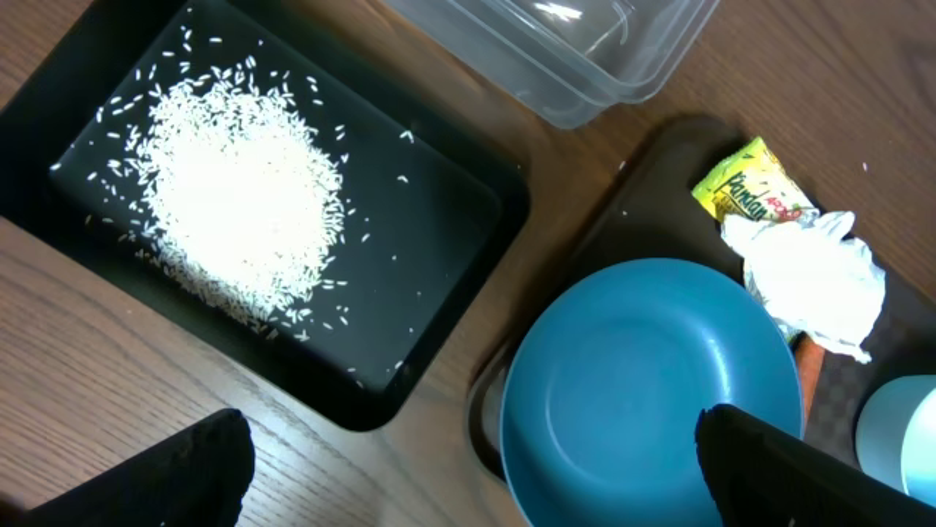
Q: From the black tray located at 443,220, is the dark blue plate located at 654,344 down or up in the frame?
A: down
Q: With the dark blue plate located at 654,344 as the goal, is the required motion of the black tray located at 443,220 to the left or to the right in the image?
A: right
